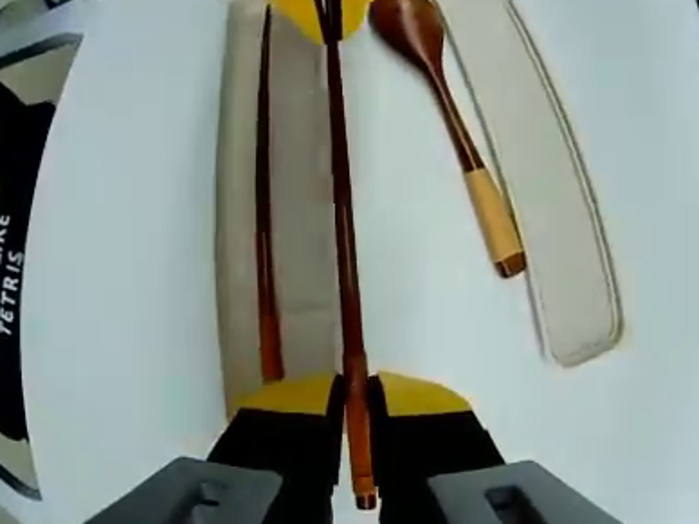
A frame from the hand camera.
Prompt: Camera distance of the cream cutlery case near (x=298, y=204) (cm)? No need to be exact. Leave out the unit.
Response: 18

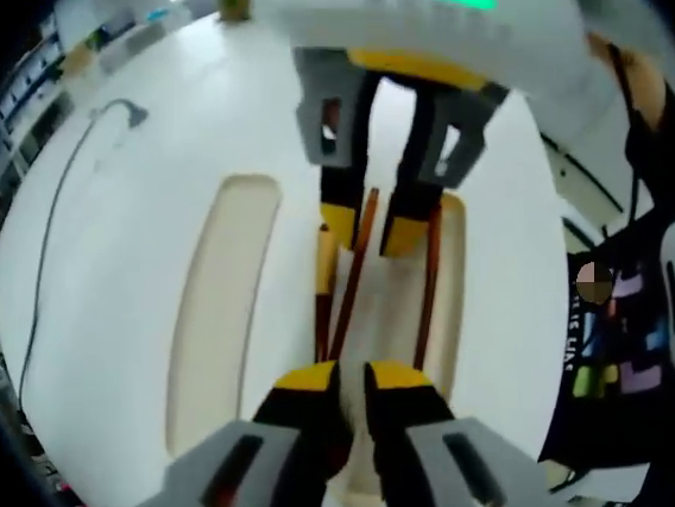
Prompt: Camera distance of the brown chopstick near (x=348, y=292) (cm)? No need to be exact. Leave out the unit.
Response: 16

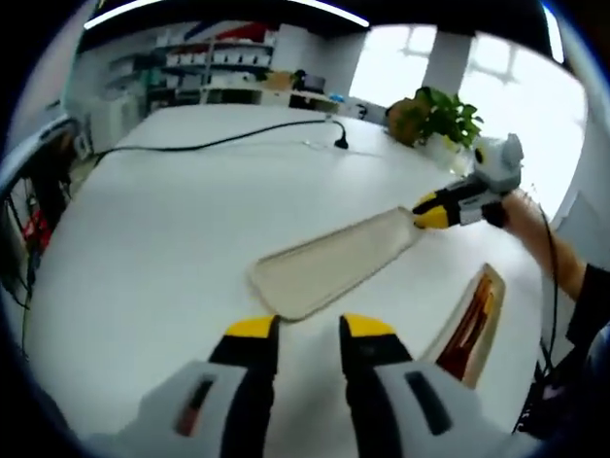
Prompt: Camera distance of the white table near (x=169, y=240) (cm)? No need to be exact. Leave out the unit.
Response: 15

